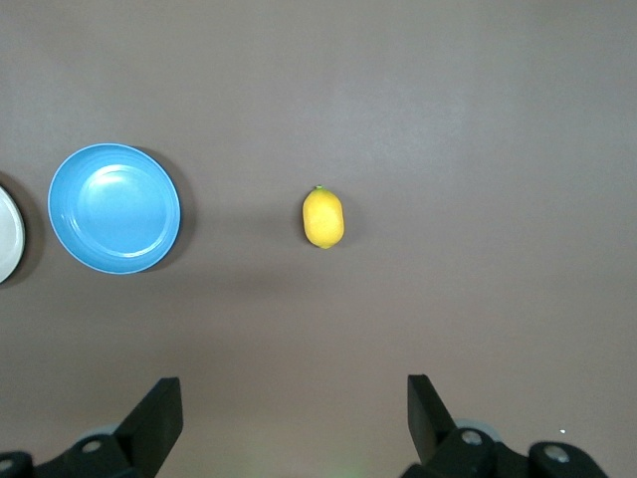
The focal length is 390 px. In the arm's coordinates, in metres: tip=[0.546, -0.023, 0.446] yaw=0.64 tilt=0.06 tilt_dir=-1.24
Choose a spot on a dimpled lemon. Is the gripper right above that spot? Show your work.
Dimpled lemon: pixel (323, 223)
Spot straight below the gripper: (315, 235)
Offset right in the picture ≈ 0.013 m
Offset up in the picture ≈ 0.018 m
Picture right, in the arm's axes = (cos(yaw), sin(yaw)) = (cos(0.64), sin(0.64)) = (0.802, 0.597)
Picture up, in the arm's axes = (-sin(yaw), cos(yaw)) = (-0.597, 0.802)
Move = offset right · picture right + offset up · picture up = 0.013 · (0.802, 0.597) + 0.018 · (-0.597, 0.802) = (0.000, 0.022) m
Target = tip + move = (0.546, -0.023) + (0.000, 0.022) = (0.546, -0.001) m
Distance to move = √(0.000² + 0.022²) = 0.022 m
Lined up (within 0.02 m)? 0.022 ≥ 0.02, so no
